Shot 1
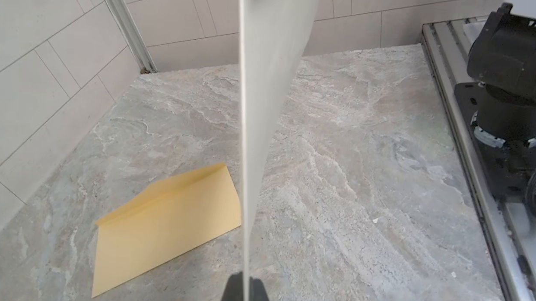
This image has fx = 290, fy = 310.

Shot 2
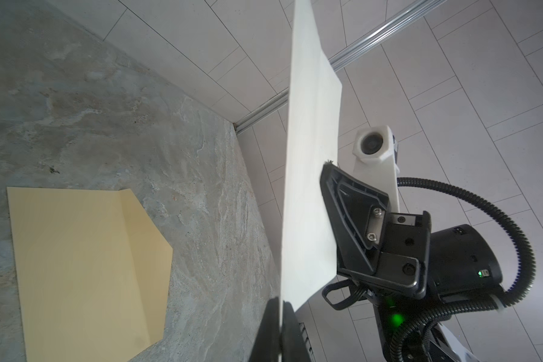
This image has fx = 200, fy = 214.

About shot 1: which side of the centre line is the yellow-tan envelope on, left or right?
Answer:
left
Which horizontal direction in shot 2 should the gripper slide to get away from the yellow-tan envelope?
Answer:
right
